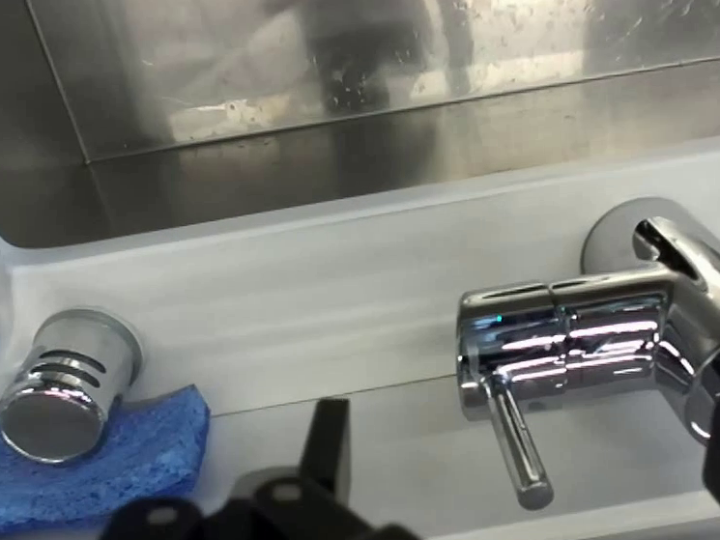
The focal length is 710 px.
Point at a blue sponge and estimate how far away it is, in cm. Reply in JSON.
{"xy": [158, 454], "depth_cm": 27.9}
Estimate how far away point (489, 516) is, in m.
0.271
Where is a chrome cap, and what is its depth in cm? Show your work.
Pixel: (71, 386)
Opposite edges: (30, 459), (108, 314)
Size in the image = sqrt((108 - 30)^2 + (459 - 314)^2) = 165 px
Actual size: about 6.7 cm
Depth = focal length * actual size / size in the image = 710 * 6.7 / 165 = 28.8 cm
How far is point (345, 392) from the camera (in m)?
0.346
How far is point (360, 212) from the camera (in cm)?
29.9
